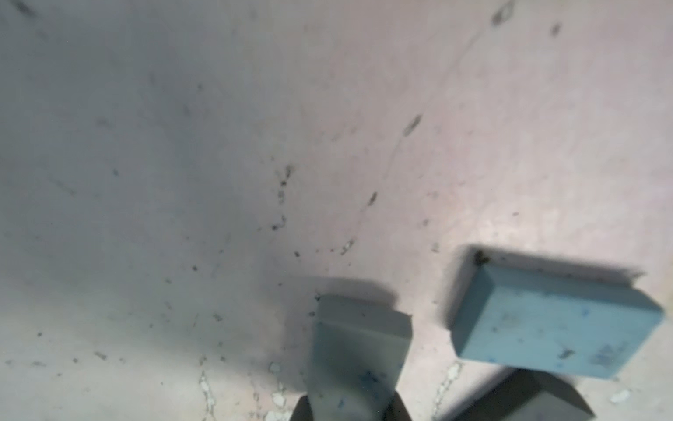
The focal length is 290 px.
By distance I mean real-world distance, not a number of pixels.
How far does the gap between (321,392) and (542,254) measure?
2.71 inches

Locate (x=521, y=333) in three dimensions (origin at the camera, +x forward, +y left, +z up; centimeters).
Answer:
(7.2, -4.8, -3.0)

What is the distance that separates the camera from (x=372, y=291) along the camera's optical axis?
0.254 feet

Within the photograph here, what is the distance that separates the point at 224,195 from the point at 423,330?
0.209 feet

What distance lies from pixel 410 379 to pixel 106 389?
0.102 metres

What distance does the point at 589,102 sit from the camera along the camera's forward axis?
0.056 metres

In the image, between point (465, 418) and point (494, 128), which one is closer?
point (494, 128)

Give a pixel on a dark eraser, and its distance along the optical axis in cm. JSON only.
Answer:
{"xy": [515, 420], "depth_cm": 8.6}

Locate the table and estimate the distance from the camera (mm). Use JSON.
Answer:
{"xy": [118, 129], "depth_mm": 63}

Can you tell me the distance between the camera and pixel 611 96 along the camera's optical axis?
56 millimetres

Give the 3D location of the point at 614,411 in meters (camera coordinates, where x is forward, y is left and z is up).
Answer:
(0.095, -0.097, -0.065)

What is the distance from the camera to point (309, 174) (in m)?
0.065

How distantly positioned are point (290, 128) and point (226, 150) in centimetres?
1.4

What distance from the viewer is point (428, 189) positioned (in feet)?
0.213

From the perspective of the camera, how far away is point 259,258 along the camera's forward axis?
74mm

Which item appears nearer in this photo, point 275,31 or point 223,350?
point 275,31

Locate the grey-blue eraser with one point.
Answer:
[358,358]

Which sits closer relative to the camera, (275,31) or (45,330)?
(275,31)

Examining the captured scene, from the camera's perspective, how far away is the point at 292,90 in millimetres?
58

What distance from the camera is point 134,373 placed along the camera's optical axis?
9.5 centimetres

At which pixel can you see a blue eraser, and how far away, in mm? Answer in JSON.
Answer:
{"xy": [555, 325], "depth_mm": 71}
